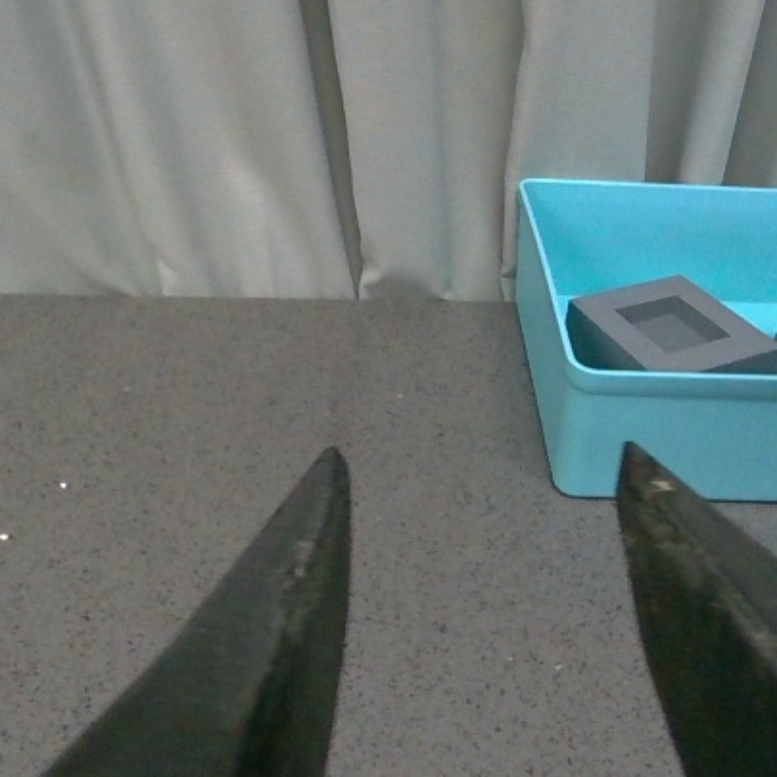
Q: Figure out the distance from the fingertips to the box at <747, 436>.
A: 0.361 m
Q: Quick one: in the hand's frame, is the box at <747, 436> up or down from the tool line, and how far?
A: 0.190 m down
